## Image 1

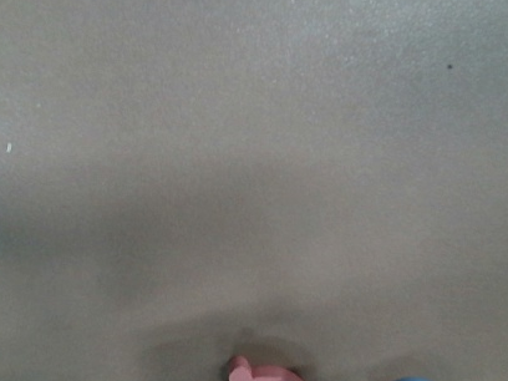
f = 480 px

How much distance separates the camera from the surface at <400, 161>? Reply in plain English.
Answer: Roughly 158 millimeters.
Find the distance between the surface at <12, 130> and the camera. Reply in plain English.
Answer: It's roughly 153 millimeters from the lens.
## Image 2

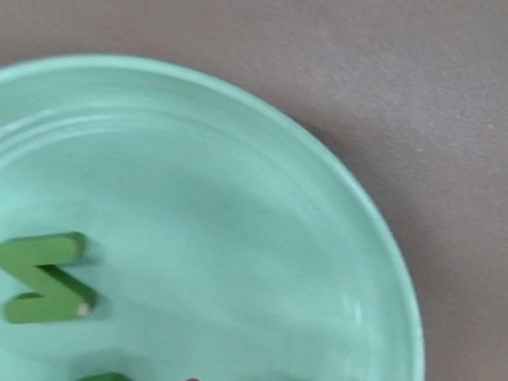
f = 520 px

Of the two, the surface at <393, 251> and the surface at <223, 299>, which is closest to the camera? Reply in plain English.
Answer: The surface at <393, 251> is closer.
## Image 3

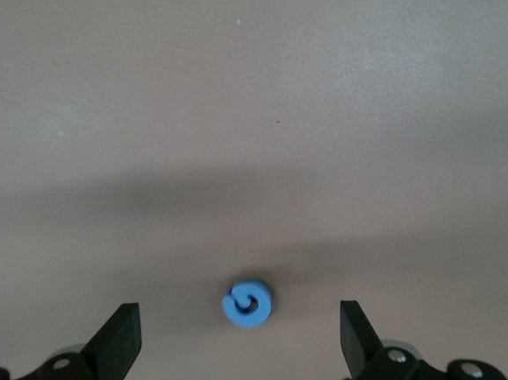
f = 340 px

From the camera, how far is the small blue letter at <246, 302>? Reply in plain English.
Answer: The depth is 228 millimeters.
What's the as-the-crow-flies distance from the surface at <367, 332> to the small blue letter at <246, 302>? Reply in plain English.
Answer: They're about 120 millimeters apart.
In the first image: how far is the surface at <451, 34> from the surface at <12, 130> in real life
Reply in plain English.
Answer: That's roughly 141 millimeters.
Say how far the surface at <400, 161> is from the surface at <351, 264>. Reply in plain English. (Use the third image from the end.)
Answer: I'd say 38 millimeters.
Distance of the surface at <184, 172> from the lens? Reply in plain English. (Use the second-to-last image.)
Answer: Estimated at 174 millimeters.
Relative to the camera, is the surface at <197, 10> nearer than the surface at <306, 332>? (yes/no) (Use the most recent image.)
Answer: yes
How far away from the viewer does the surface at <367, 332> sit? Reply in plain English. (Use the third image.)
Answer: 118 millimeters.
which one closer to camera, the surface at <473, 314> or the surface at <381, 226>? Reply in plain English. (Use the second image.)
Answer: The surface at <381, 226> is closer to the camera.
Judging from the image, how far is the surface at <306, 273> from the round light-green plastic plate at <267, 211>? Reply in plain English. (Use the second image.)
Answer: Somewhere around 25 millimeters.
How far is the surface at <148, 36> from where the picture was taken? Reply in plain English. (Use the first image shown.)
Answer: I'd estimate 150 millimeters.
